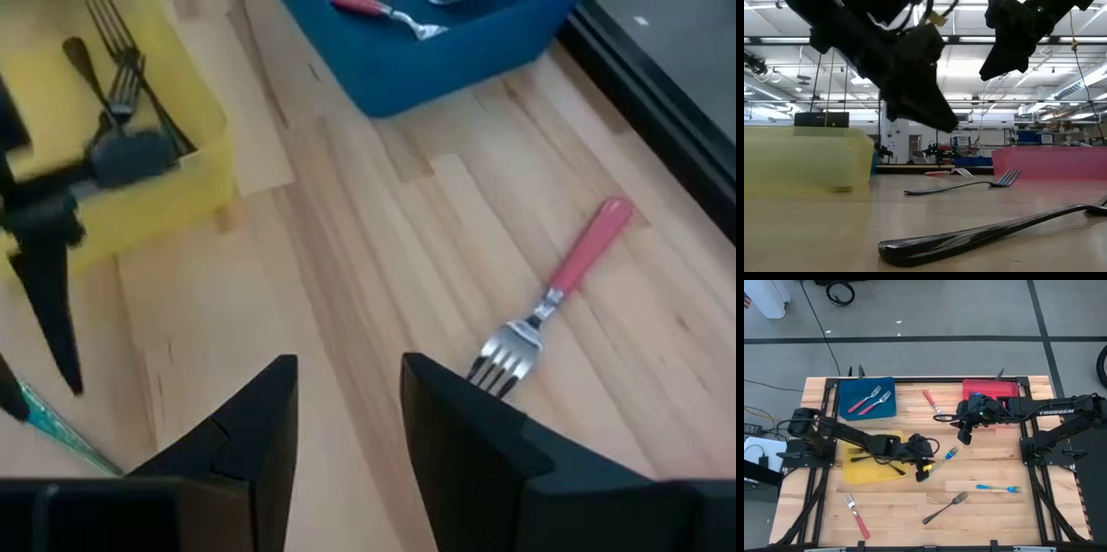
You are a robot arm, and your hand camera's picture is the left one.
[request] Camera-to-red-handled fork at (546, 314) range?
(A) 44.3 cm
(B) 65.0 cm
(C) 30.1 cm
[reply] (C)
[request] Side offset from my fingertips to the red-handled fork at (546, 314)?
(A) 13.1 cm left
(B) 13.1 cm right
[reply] (B)
